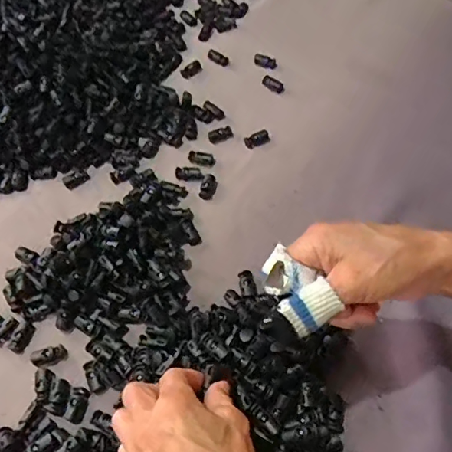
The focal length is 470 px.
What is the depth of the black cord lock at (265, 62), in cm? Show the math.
Edge pixels: (253, 59), (277, 65)
Real span ≈ 3.0 cm
Span in pixels = √((277 − 253)² + (65 − 59)²) = 25 px
Depth = focal length × real span ÷ span in pixels = 470 × 3.0 ÷ 25 = 56.4 cm
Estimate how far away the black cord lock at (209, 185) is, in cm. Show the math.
Edge pixels: (212, 174), (204, 200)
Real span ≈ 2.9 cm
Span in pixels = √((212 − 204)² + (200 − 174)²) = 27 px
Depth = focal length × real span ÷ span in pixels = 470 × 2.9 ÷ 27 = 50.5 cm
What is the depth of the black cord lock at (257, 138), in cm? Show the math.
Edge pixels: (244, 144), (269, 134)
Real span ≈ 3.0 cm
Span in pixels = √((269 − 244)² + (144 − 134)²) = 27 px
Depth = focal length × real span ÷ span in pixels = 470 × 3.0 ÷ 27 = 52.2 cm
